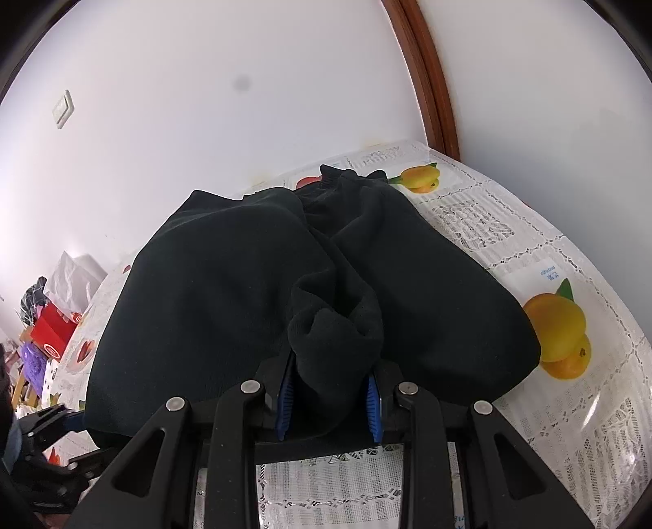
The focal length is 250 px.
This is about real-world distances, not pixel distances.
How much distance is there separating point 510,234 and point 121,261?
851 millimetres

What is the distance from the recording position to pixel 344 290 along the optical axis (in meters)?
0.134

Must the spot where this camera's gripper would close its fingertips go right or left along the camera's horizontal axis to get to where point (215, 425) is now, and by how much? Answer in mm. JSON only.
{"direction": "left", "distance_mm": 33}

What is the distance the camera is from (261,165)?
45.9 centimetres

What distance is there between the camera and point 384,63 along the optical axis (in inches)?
13.43

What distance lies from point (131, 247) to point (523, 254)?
800 mm

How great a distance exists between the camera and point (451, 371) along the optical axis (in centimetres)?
10.6

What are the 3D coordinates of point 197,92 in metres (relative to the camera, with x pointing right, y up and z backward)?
(-0.259, 0.353, -0.336)

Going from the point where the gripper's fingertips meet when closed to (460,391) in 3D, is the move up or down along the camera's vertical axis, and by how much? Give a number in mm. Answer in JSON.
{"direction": "down", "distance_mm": 19}

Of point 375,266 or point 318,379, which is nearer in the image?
point 318,379

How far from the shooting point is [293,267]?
0.145 metres

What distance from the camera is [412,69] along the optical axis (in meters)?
0.339

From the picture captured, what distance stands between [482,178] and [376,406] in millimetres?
290

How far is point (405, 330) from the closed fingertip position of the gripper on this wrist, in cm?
3.9

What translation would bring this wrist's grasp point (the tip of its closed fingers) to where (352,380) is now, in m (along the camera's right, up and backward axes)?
(0.007, -0.002, 0.042)

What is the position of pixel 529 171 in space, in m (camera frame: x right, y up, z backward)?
(0.306, 0.160, -0.274)

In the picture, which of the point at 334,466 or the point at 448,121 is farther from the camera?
the point at 448,121

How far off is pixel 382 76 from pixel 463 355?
1.604 feet

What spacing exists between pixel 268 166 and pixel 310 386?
1.550 feet

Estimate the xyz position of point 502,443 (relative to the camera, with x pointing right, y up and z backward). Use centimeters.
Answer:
(4.9, -4.8, -4.7)

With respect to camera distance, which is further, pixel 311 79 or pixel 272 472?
pixel 311 79

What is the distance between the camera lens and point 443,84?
33.0 cm

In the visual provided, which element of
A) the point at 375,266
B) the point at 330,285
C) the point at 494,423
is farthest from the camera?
the point at 375,266

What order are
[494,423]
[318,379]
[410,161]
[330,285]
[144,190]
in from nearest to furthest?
[494,423] → [318,379] → [330,285] → [410,161] → [144,190]

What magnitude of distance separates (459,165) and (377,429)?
0.337 meters

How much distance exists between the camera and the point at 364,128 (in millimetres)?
429

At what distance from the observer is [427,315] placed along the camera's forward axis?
5.11 inches
